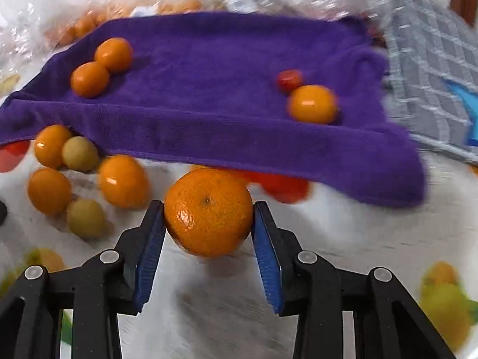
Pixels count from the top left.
> After a quarter turn counterclockwise, is the small red fruit at (289, 78) above or below the large orange at (208, 212)?
above
> The small orange at (312, 104) never gets reached by a sideways scan starting at the image centre if the scan goes which way, left or right?
left
> With a depth crop keeping only points farther than some threshold, which of the large orange at (208, 212) or the small red fruit at (289, 78) could be kept while the other is removed?
the small red fruit
> If the small red fruit at (289, 78) rolls and bumps the large orange at (208, 212), does the large orange at (208, 212) get pushed right or left as the camera sees it?
left
